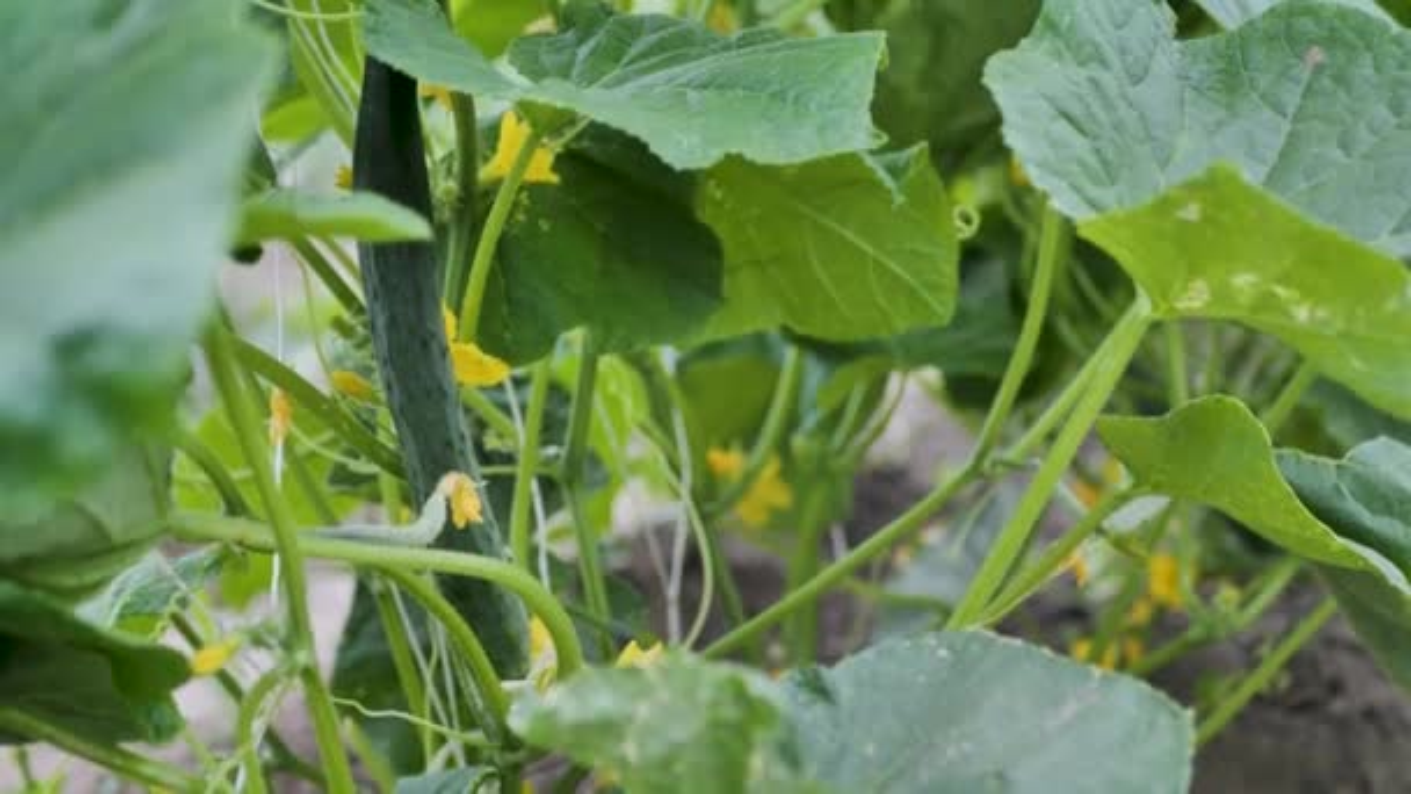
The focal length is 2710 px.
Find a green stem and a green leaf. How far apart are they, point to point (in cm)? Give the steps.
Green stem: pixel (404, 560), depth ≈ 100.3 cm
Green leaf: pixel (1233, 479), depth ≈ 112.8 cm
Offset in the image plane ≈ 33.2 cm
Depth offset = 112.8 - 100.3 = 12.5 cm
Total distance = √(offset in the image plane² + depth offset²) = √(33.2² + 12.5²) = 35.5 cm
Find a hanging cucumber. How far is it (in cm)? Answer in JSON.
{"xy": [423, 347], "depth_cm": 113.9}
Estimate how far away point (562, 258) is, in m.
1.309
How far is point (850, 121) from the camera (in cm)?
107.0
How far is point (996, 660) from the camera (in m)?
1.049
